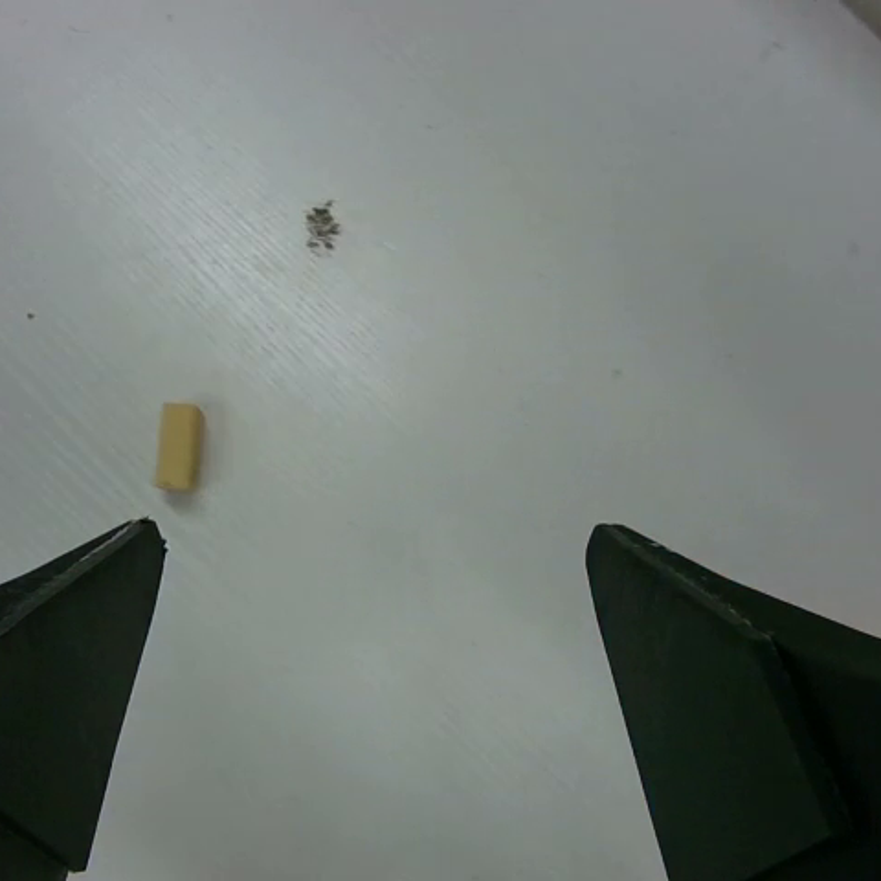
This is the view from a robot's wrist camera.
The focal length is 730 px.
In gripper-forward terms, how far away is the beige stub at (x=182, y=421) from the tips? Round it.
about 0.10 m

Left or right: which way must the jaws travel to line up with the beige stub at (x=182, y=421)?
left

